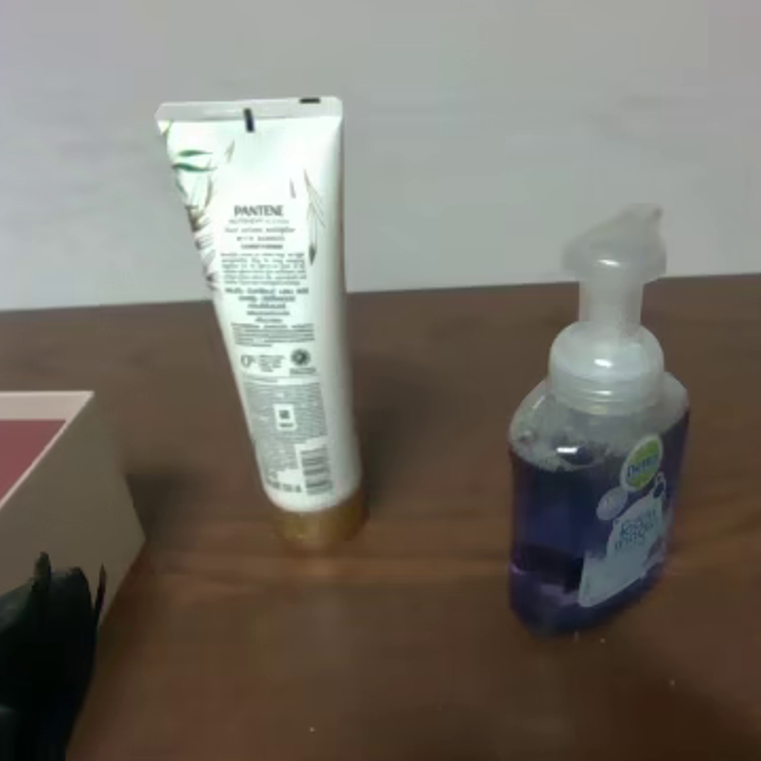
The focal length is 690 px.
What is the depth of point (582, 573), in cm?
27.2
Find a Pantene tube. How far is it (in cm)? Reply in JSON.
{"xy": [269, 297], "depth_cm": 28.3}
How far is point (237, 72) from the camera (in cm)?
52.7
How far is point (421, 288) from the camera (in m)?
0.62
